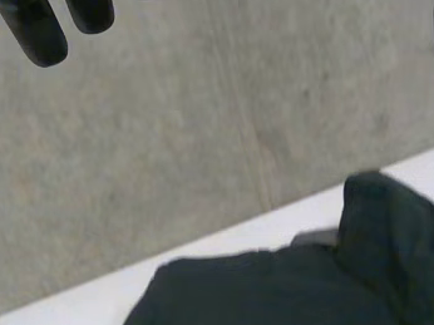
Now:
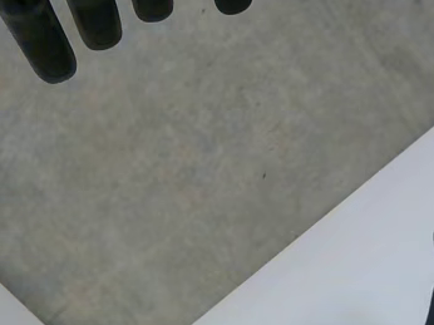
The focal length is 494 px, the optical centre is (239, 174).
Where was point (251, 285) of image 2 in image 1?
[59, 301]
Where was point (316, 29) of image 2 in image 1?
[210, 83]
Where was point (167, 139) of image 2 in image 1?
[27, 129]
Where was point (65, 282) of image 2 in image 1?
out of view
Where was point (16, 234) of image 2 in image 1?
out of view
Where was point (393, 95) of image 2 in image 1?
[256, 168]
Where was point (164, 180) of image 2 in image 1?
[9, 167]
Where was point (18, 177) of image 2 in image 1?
out of view
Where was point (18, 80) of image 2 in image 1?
out of view
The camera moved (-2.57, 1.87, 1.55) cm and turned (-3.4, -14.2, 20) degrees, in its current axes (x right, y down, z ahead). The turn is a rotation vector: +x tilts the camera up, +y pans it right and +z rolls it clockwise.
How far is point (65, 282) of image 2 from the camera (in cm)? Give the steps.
Match in image 1: out of view, so can't triangulate
Depth ~ 67.5 cm
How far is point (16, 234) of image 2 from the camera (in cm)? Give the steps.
Match in image 1: out of view, so can't triangulate
Depth ~ 65.3 cm
